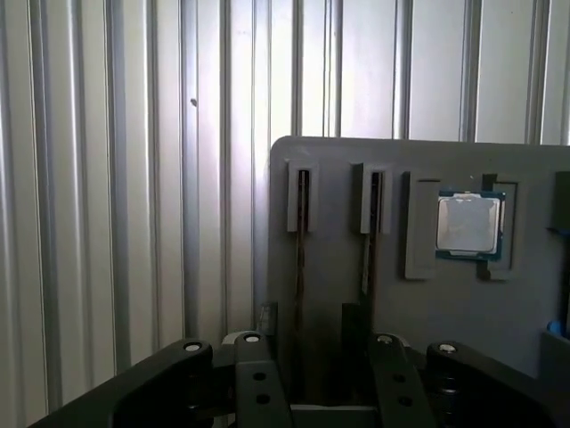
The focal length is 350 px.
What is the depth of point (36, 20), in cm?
19.0
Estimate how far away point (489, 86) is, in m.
0.20
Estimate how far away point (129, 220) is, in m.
0.20
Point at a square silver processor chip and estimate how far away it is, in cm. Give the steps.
Location: (469, 220)
Edge pixels: (468, 257), (471, 192)
Size in the image = √((471 − 468)² + (257 − 192)²) = 65 px
True size ≈ 3.5 cm
Distance = focal length × true size ÷ size in the image = 350 × 3.5 ÷ 65 = 18.8 cm
